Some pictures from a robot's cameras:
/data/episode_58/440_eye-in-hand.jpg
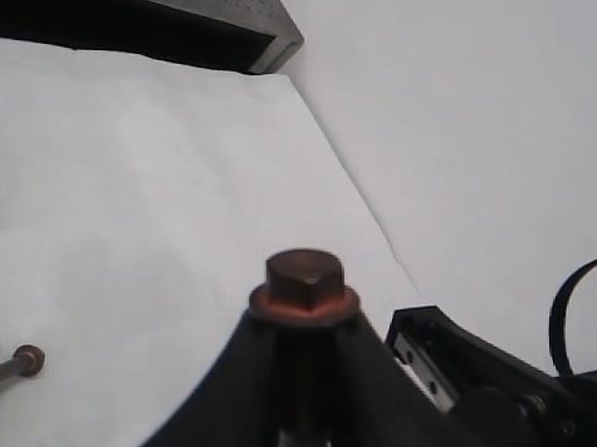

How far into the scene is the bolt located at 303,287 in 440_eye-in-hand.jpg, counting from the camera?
0.10 m

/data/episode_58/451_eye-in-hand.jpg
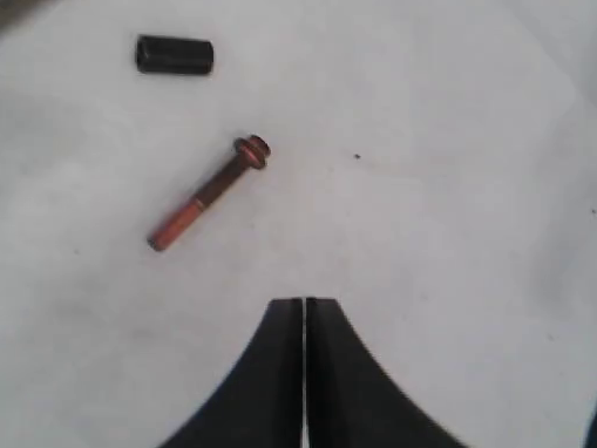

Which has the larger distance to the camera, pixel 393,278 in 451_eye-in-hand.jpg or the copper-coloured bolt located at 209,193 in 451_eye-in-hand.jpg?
Pixel 393,278 in 451_eye-in-hand.jpg

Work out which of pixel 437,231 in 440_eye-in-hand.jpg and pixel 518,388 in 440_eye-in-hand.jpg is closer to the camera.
Pixel 518,388 in 440_eye-in-hand.jpg

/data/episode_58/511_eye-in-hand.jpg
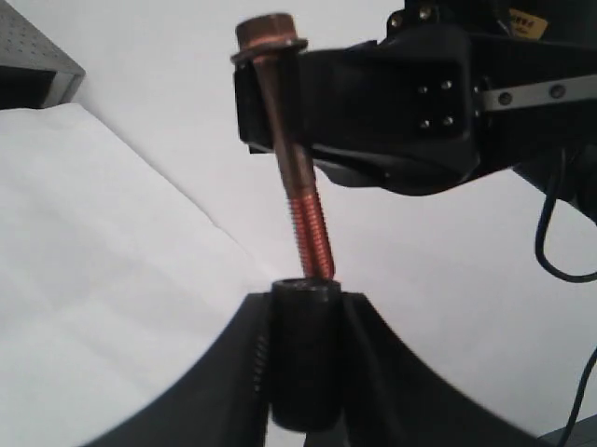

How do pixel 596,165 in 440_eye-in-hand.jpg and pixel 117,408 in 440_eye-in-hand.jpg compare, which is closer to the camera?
Pixel 117,408 in 440_eye-in-hand.jpg

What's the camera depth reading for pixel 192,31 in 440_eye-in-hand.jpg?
0.77 m

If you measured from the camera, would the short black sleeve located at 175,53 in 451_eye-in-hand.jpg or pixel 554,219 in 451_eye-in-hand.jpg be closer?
The short black sleeve located at 175,53 in 451_eye-in-hand.jpg

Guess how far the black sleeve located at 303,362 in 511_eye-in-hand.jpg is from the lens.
0.10 m

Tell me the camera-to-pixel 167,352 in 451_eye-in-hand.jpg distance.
0.28 m

